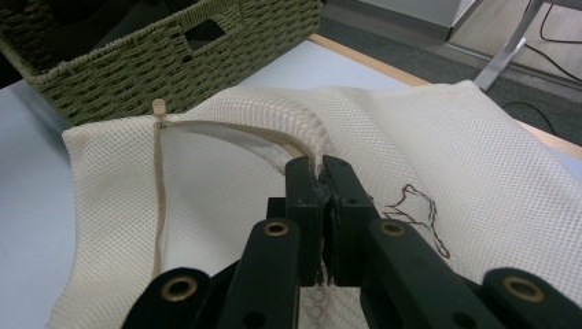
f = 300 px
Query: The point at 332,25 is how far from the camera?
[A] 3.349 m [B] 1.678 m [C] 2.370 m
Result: B
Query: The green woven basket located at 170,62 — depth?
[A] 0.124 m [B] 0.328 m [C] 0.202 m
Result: B
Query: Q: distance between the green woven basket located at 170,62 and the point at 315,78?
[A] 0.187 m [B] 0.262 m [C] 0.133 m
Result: A
